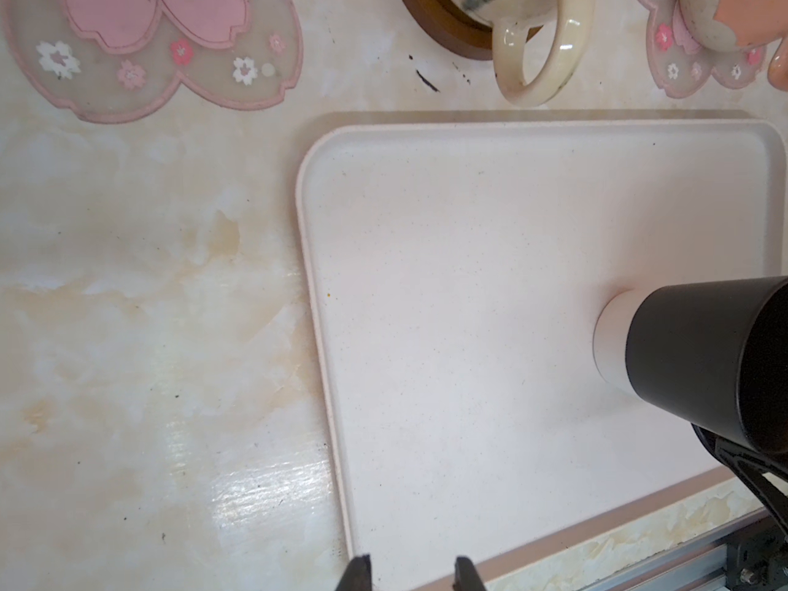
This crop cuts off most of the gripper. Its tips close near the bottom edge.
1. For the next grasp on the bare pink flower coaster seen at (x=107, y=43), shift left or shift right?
left
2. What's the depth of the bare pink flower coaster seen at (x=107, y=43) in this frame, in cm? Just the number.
18.0
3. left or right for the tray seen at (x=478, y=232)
right
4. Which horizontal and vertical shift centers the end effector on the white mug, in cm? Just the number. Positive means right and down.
[4.9, -13.0]
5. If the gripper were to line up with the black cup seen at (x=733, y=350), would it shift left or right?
right
